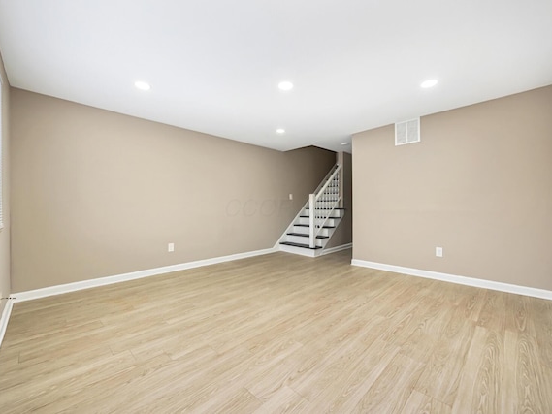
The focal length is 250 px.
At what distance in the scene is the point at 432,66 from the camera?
223 centimetres

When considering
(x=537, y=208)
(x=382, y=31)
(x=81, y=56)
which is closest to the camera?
(x=382, y=31)

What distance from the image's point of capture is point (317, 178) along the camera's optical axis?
6657 mm

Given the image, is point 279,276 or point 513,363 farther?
point 279,276

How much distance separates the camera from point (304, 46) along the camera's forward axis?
79.0 inches

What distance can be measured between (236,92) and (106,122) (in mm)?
1895

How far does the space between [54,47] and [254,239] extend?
3.95 metres

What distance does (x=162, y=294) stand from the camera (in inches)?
120

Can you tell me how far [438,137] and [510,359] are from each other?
2718 mm

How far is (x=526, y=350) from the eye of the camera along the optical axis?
1.72 meters

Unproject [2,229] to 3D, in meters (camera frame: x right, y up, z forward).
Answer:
(-2.39, -0.19, 2.32)

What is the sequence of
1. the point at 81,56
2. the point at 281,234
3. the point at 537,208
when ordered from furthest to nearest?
the point at 281,234, the point at 537,208, the point at 81,56

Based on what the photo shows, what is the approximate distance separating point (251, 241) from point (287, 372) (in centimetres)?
370

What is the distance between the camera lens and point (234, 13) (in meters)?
1.69

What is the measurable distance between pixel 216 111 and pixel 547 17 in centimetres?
314

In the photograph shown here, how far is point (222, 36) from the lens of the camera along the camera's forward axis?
1.92 m

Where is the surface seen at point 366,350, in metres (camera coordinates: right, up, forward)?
(0.65, -1.03, 1.78)

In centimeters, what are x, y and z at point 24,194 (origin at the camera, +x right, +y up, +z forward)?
(-275, 14, 290)

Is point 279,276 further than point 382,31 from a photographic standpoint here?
Yes

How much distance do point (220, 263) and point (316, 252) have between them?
6.19 ft

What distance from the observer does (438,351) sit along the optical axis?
1746 millimetres

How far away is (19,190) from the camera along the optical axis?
288 centimetres

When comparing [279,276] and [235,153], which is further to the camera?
[235,153]
